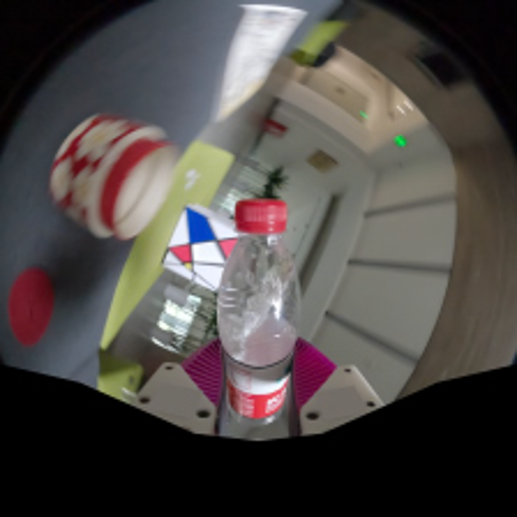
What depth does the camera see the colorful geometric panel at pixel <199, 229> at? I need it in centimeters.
59.6
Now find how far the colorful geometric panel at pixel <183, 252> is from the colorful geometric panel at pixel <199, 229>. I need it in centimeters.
9.0
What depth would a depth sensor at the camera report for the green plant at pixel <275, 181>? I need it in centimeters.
574.7
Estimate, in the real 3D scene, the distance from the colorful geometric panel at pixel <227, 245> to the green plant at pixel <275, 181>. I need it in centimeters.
564.0
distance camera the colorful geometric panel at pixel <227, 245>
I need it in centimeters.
61.5
